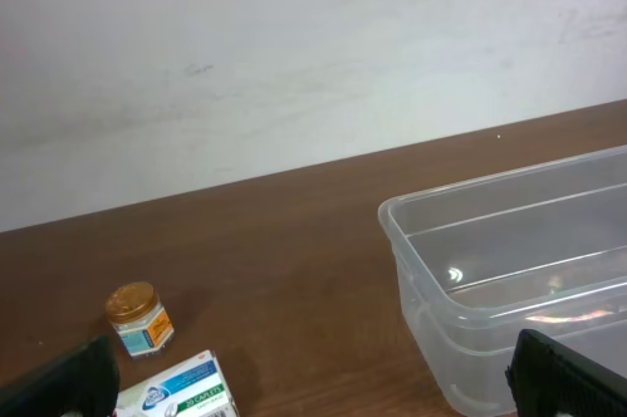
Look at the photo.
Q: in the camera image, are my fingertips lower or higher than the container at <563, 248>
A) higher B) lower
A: B
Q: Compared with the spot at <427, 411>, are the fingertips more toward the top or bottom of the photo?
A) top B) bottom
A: A
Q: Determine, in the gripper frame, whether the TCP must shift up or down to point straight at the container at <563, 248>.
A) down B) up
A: A
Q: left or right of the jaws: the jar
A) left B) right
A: A
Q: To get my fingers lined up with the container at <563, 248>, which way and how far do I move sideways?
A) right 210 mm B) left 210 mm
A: A
